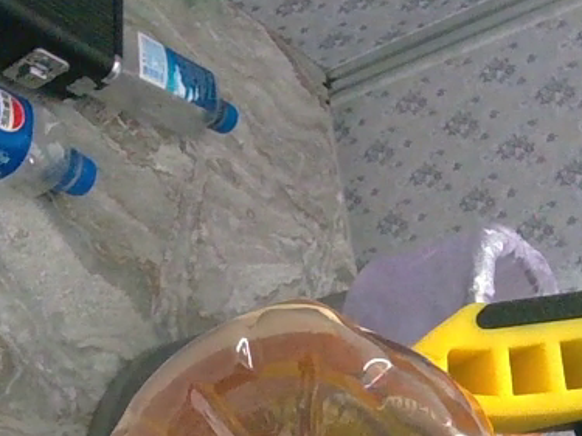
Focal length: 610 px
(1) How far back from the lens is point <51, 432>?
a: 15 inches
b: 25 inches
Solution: a
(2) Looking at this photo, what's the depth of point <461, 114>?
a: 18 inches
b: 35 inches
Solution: b
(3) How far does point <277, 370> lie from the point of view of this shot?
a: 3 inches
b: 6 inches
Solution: a
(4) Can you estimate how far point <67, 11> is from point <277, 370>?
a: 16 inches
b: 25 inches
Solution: a
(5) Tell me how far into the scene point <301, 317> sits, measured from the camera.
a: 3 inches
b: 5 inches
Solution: a
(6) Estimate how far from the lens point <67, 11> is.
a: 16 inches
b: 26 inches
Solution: a
